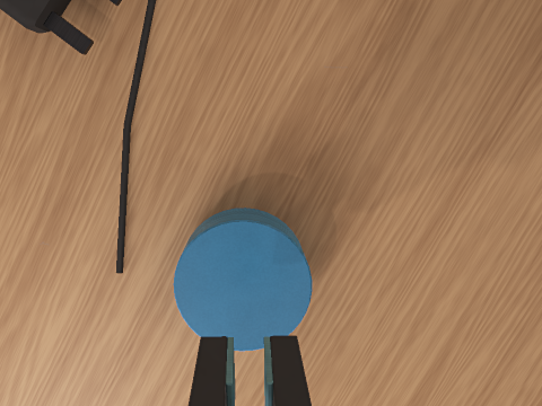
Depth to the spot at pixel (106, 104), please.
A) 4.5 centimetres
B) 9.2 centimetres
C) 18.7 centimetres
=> C)
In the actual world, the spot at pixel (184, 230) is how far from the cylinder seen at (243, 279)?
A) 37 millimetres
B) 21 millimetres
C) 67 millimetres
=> A)
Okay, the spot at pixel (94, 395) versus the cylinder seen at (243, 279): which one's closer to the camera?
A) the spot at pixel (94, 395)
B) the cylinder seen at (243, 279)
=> B)
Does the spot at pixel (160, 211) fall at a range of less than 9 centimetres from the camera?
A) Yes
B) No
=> B)
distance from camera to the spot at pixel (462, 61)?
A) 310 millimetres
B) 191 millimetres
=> B)
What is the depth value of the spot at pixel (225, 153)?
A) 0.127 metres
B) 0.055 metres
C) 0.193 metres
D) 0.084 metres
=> C)
